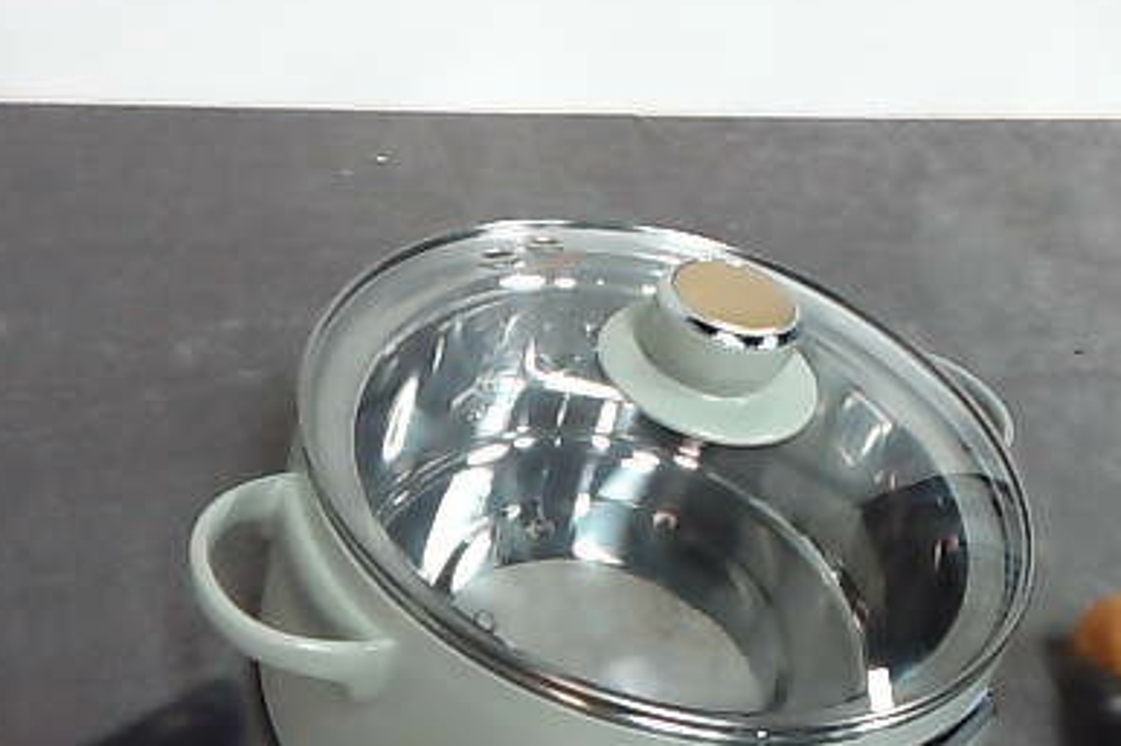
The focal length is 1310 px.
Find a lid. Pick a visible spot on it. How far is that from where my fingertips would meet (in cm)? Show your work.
Where the fingertips would meet: at (653, 715), depth ≈ 13.3 cm
Lid: at (654, 477), depth ≈ 52.8 cm
Ahead = object depth - fingertip depth = 52.8 - 13.3 = 39.5 cm
Right of the fingertips ≈ 0.0 cm
Down from the fingertips ≈ -1.5 cm
Straight-line distance = √(ahead² + right² + down²) = √(39.5² + 0.0² + (-1.5)²) = 39.5 cm
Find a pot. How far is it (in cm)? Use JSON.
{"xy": [649, 579], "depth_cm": 55.2}
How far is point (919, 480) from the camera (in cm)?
48.3
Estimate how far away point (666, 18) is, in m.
0.88
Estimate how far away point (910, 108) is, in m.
1.04
